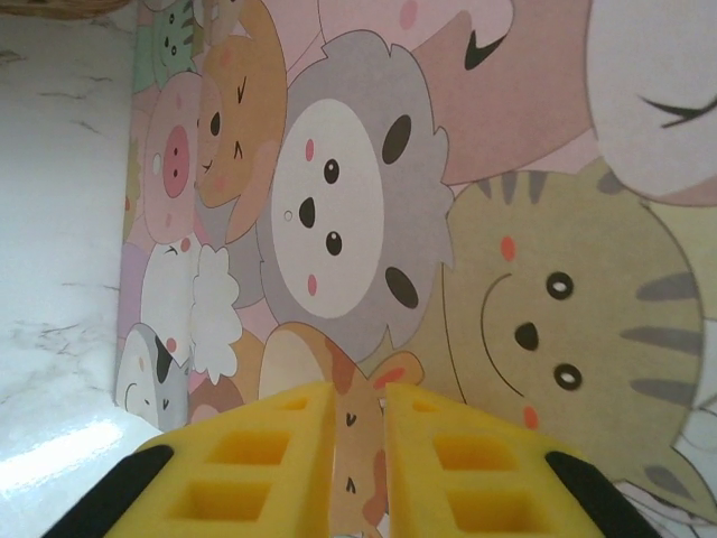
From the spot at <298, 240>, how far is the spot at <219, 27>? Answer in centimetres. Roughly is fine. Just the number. 9
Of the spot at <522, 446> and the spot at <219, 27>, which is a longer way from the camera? spot at <219, 27>
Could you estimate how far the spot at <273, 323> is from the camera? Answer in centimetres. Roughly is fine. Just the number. 13
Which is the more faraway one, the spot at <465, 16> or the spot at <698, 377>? spot at <465, 16>
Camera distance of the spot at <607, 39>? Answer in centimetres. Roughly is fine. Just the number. 7
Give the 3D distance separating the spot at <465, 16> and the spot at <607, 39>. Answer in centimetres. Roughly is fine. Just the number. 3
